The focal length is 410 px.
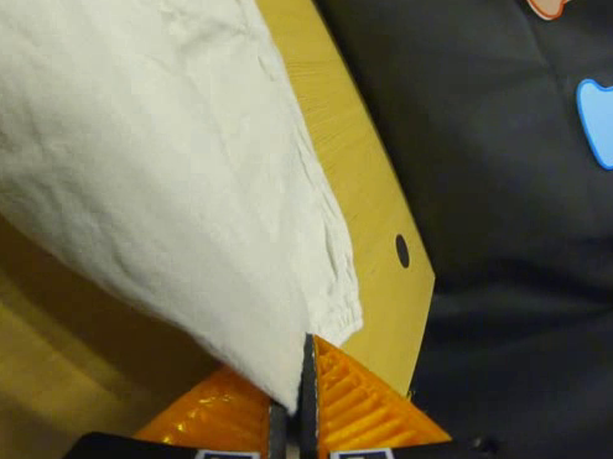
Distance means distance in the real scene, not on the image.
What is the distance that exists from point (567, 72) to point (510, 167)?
20.8cm

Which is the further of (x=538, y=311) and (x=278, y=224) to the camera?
(x=538, y=311)

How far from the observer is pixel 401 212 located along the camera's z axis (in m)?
0.672

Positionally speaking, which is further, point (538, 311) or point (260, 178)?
point (538, 311)

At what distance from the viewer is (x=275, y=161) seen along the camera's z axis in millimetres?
309

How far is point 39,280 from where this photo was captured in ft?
0.423

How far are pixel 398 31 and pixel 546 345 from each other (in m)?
0.815

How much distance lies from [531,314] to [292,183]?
71.6cm

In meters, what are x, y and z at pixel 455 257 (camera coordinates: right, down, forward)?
(0.295, 0.072, 0.754)

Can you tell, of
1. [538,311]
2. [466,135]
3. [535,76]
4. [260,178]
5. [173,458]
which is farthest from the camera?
[538,311]

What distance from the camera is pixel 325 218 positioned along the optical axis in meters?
0.351

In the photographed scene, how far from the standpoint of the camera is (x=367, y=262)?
0.458m

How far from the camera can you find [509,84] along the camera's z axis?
0.534 m

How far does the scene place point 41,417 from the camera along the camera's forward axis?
0.112 meters

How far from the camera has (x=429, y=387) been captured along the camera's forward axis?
2.693 feet

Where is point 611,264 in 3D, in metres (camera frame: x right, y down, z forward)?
(0.608, 0.107, 0.623)

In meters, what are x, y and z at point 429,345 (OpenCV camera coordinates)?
(0.287, 0.320, 0.875)

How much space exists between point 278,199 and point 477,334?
28.63 inches

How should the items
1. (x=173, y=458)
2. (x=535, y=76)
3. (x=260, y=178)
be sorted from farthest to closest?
(x=535, y=76), (x=260, y=178), (x=173, y=458)

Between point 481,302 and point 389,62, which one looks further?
point 481,302

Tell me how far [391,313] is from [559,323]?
1.788 ft

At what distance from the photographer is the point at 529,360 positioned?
29.87 inches

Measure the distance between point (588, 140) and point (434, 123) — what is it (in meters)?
0.276
